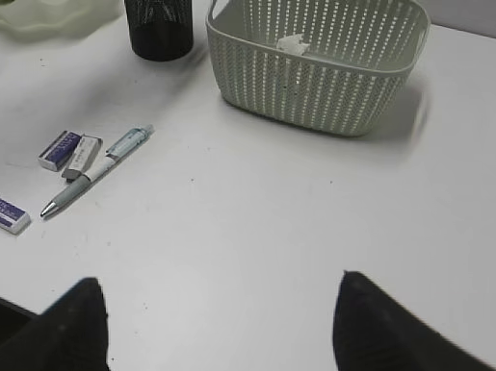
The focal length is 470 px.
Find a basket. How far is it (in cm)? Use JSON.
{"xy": [318, 78], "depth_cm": 42.9}
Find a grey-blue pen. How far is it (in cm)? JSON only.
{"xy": [96, 172], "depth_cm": 44.2}
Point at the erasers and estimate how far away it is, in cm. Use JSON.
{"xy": [3, 214], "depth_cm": 40.5}
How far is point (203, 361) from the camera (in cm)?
33.9
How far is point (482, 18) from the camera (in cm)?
59.5
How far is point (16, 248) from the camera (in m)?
0.397
